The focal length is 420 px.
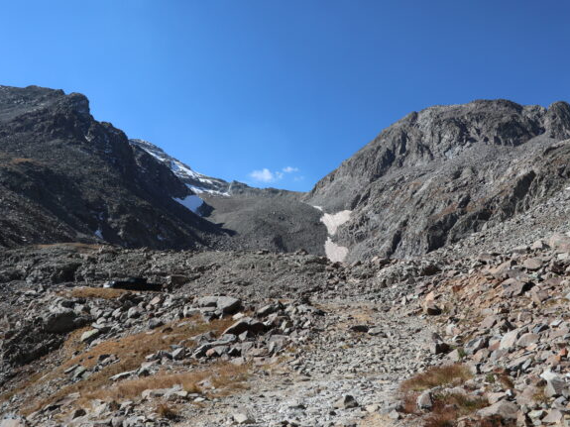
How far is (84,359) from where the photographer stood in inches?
955

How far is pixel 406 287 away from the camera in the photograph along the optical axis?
30363 mm

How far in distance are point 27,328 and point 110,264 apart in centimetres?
2547

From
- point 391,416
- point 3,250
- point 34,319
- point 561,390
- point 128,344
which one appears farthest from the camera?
point 3,250

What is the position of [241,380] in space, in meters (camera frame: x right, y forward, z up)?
(-1.63, 15.65, -6.29)

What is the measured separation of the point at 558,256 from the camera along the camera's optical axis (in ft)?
65.9

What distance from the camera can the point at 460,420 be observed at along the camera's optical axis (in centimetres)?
882

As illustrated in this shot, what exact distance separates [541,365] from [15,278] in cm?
5235

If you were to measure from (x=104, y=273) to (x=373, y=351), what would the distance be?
41.8 metres

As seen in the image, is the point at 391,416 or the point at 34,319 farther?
the point at 34,319

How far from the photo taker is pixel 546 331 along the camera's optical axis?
11.8 metres

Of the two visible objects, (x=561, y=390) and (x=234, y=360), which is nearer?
(x=561, y=390)

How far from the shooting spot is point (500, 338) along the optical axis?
43.6 ft

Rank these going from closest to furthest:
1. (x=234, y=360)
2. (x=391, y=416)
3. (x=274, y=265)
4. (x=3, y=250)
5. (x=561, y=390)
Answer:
(x=561, y=390) < (x=391, y=416) < (x=234, y=360) < (x=274, y=265) < (x=3, y=250)

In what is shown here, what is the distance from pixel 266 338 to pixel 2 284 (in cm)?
3809

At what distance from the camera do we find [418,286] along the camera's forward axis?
93.3 feet

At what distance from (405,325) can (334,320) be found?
12.5 feet

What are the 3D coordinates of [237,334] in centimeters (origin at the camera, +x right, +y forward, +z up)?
(-251, 2206, -640)

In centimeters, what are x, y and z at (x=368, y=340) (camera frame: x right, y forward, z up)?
(392, 1949, -597)

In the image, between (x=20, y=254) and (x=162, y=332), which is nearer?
(x=162, y=332)

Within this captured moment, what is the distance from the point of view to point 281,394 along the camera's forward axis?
13646mm

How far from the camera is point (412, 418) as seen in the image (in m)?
9.69

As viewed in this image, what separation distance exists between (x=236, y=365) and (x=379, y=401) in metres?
8.34
